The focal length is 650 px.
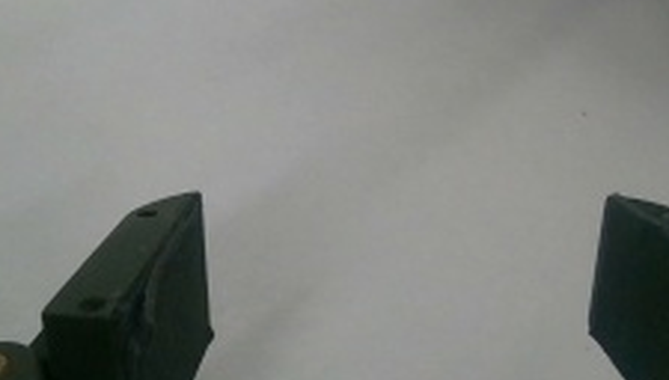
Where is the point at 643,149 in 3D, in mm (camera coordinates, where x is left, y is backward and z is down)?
(-120, -252, -15)

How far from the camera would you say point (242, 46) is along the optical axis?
0.667 ft

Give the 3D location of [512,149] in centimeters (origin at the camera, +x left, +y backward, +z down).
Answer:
(-6.2, -22.5, -1.4)

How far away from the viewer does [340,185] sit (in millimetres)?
190

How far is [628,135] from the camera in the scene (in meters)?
0.253

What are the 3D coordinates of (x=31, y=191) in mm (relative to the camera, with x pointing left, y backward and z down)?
(73, -155, 0)

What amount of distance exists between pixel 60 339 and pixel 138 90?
0.123 metres

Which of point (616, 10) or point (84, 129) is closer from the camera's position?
point (84, 129)

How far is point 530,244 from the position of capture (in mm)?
205

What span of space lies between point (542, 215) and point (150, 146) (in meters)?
0.127

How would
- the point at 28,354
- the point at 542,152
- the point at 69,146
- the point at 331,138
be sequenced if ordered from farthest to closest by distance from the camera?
the point at 542,152, the point at 331,138, the point at 69,146, the point at 28,354

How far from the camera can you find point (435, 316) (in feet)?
0.586

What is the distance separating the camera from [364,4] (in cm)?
23.4

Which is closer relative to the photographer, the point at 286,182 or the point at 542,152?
the point at 286,182

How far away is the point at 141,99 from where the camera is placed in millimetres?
180

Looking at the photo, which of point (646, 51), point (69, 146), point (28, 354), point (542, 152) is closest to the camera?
point (28, 354)

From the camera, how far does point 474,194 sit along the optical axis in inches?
8.16

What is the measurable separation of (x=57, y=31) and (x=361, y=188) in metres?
0.096

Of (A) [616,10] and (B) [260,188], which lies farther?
(A) [616,10]

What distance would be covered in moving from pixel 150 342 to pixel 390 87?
15.6 centimetres

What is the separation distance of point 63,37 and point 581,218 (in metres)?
0.172

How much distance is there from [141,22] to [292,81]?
0.157 ft

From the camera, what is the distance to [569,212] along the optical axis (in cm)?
21.9
